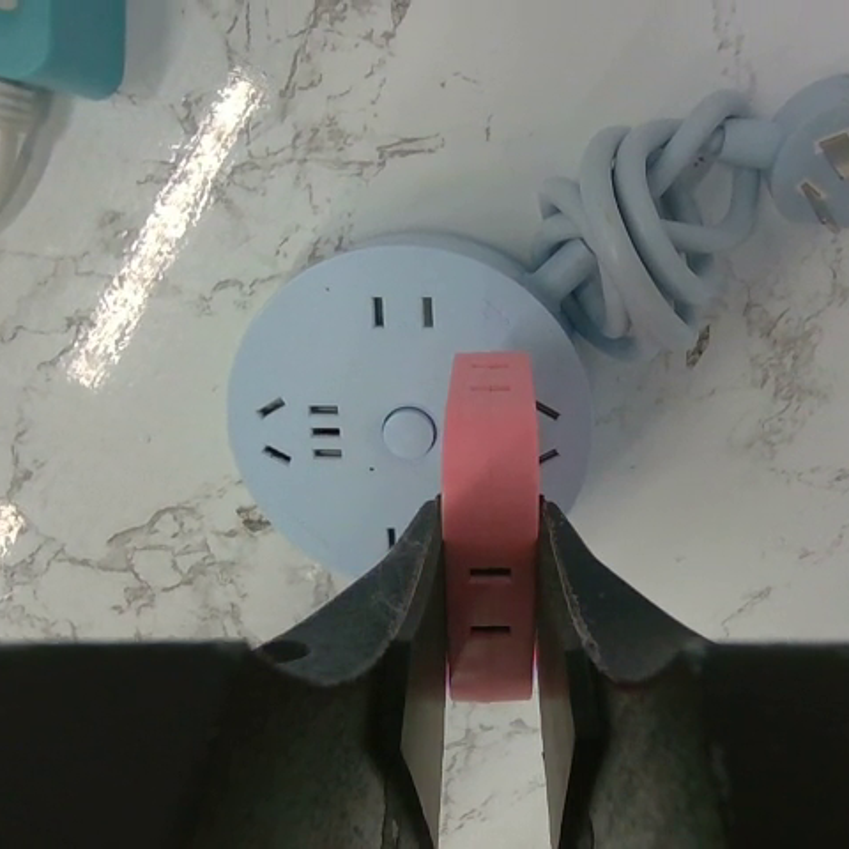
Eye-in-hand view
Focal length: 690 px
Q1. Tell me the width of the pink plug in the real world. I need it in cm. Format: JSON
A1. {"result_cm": 1.7}

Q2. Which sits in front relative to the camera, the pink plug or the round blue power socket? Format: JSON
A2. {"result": "pink plug"}

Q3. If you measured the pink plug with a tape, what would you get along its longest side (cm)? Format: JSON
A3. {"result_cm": 7.2}

